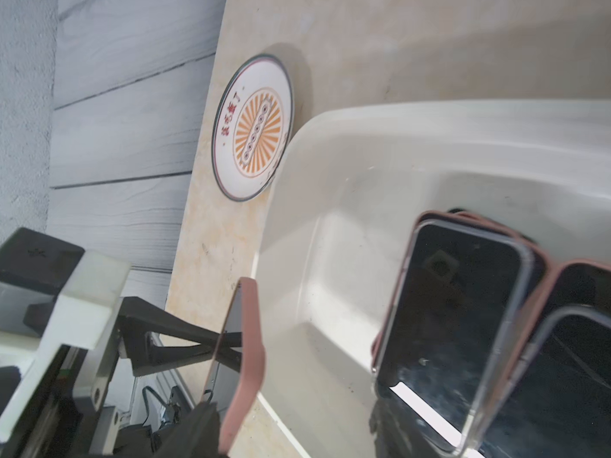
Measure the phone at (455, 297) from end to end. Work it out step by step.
Actual size ≈ 13.0 cm
Endpoints: (416, 394), (486, 223)
Apparent size = √((486 − 416)² + (394 − 223)²) = 185 px
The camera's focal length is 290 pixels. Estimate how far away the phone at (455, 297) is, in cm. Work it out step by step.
Distance = focal length × actual size ÷ apparent size = 290 × 13.0 ÷ 185 = 20.4 cm
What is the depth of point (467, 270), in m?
0.202
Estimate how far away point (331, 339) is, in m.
0.333
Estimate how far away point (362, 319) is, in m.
0.306
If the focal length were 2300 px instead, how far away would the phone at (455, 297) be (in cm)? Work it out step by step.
Distance = focal length × actual size ÷ apparent size = 2300 × 13.0 ÷ 185 = 161.6 cm
